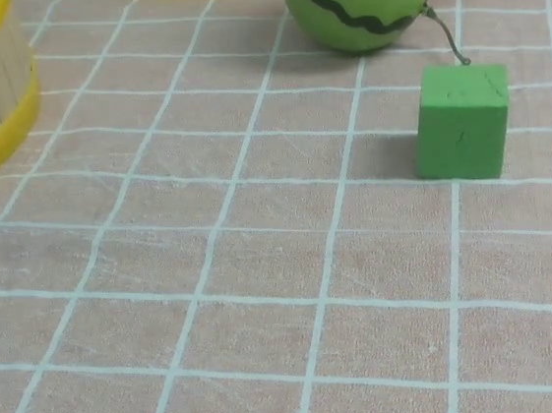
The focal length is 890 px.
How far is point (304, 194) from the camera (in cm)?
38.8
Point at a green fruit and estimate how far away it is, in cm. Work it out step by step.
Position in the image: (359, 3)
Edge pixels: (288, 11), (426, 11)
Apparent span = 426 - 288 = 138 px
Physical span ≈ 7.0 cm
Depth = focal length × physical span / apparent span = 890 × 7.0 / 138 = 45.1 cm
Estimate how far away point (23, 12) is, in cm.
56.8
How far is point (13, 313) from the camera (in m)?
0.348
